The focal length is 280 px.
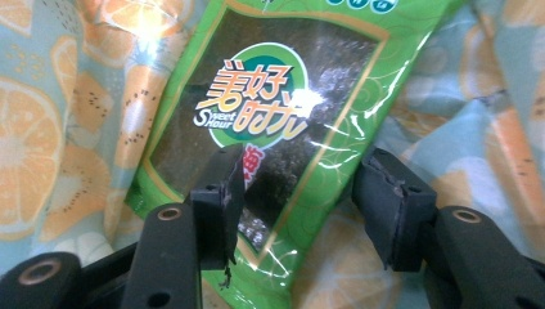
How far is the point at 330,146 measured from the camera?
95 millimetres

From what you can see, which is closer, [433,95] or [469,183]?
[469,183]

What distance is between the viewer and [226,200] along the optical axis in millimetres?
74

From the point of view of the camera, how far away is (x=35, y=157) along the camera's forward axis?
0.091 m

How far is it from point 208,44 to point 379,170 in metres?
0.100

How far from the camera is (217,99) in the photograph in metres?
0.125

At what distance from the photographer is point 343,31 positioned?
0.102m

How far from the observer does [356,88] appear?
0.095 metres

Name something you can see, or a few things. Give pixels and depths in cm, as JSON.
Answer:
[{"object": "orange-print cloth bag", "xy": [58, 148], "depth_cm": 10.4}]

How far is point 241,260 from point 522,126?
0.090 metres

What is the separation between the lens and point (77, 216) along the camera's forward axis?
13.4cm

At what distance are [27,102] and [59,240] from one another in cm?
6.2

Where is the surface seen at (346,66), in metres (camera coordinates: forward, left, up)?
(0.099, -0.026, 0.031)

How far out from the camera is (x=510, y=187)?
0.066 m

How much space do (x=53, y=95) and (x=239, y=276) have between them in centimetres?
9.6

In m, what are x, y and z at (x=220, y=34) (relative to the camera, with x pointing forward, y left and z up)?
(0.131, 0.024, 0.057)

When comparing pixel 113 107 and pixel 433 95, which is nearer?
pixel 433 95

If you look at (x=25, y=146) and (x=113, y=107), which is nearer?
(x=25, y=146)
